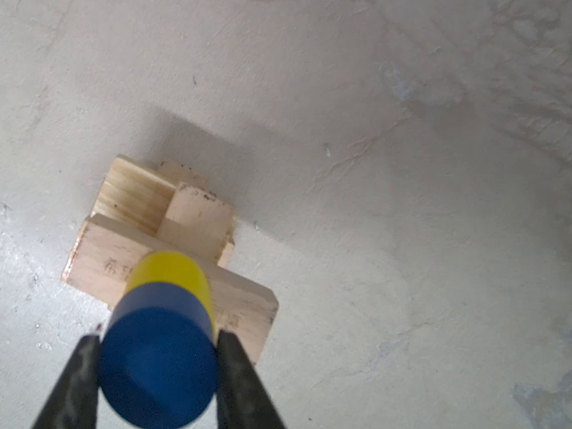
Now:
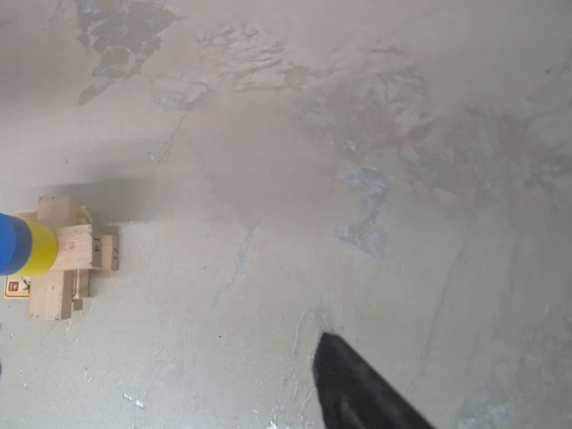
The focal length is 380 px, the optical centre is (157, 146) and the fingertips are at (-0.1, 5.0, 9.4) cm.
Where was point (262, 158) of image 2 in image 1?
[480, 248]
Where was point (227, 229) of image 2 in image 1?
[383, 309]
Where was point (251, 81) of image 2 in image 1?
[533, 128]
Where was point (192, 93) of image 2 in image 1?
[436, 91]
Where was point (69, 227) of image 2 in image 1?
[229, 279]
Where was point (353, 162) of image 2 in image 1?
out of view
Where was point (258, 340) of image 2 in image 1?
out of view
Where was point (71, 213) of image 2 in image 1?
[225, 233]
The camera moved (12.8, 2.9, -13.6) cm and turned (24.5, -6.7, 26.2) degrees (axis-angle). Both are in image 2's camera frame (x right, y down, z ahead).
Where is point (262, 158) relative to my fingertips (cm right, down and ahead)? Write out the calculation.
Same point in image 1: (480, 248)
Lens distortion: small
With the camera's turn undone = (480, 248) rotated by (-24.5, 6.7, -26.2) degrees = (679, 247)
Parallax in x = 679 - 262 = 417 px
Pixels from centre = 679 - 157 = 522 px
Depth = (focal length × move right - pixels from centre × move ahead) / parallax = (380 × 12.8 - 522 × (-13.6)) / 417 = (4864 - (-7099.2)) / 417 = 11963.2 / 417 = 28.7 cm
Right of the camera = (x - centre x) × depth / focal length = (262 - 157) × 28.7 / 380 = 7.9 cm
Down from the camera = (y - centre y) × depth / focal length = (158 - 146) × 28.7 / 380 = 0.9 cm
Offset = (right, down, depth) - fingertips = (7.9, 0.9, 28.7) - (-0.1, 5.0, 9.4) = (8.0, -4.1, 19.3) cm
If I closed now, would that point be between the fingertips? no
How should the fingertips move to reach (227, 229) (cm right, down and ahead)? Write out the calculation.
Same point in image 1: (383, 309)
Lens distortion: small
With the camera's turn undone = (383, 309) rotated by (-24.5, 6.7, -26.2) degrees = (640, 387)
Parallax in x = 640 - 227 = 413 px
Pixels from centre = 640 - 157 = 483 px
Depth = (focal length × move right - pixels from centre × move ahead) / parallax = (380 × 12.8 - 483 × (-13.6)) / 413 = (4864 - (-6568.8)) / 413 = 11432.8 / 413 = 27.7 cm
Right of the camera ≈ 5.1 cm
Down from the camera ≈ 5.7 cm
Offset = (right, down, depth) - fingertips = (5.1, 5.7, 27.7) - (-0.1, 5.0, 9.4) = (5.2, 0.7, 18.3) cm
If I closed now, would that point be between the fingertips? no
